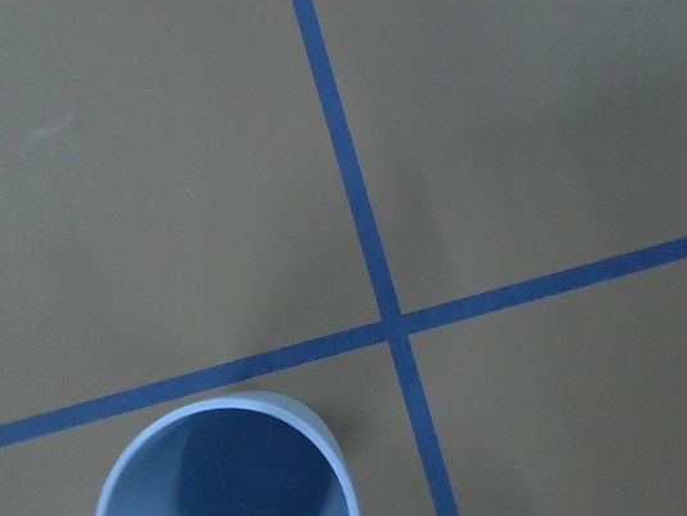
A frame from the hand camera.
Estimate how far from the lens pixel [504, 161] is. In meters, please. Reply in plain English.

Around 0.298 metres.

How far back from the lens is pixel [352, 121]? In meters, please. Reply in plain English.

About 0.300 metres from the camera.

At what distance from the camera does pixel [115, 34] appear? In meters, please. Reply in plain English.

Close to 0.305 metres.

